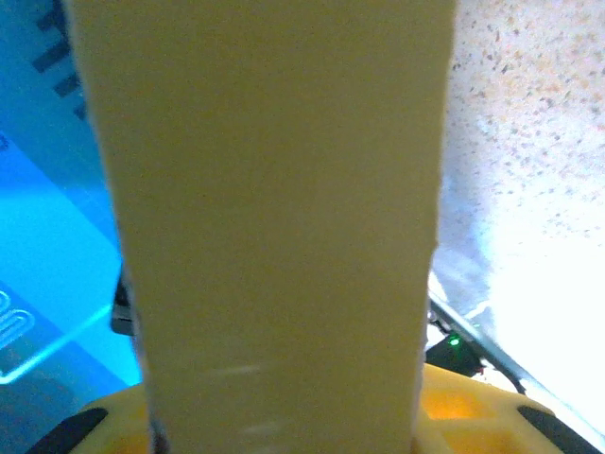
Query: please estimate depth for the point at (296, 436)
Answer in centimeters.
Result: 6.1 cm, roughly.
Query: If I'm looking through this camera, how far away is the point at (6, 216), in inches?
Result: Estimated at 24.5 in.
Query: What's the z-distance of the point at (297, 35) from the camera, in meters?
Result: Its depth is about 0.047 m.
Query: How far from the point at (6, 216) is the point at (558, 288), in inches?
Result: Looks like 30.4 in.
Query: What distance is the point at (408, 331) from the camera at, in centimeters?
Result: I'd estimate 5.9 cm.
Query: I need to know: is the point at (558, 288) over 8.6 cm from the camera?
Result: Yes
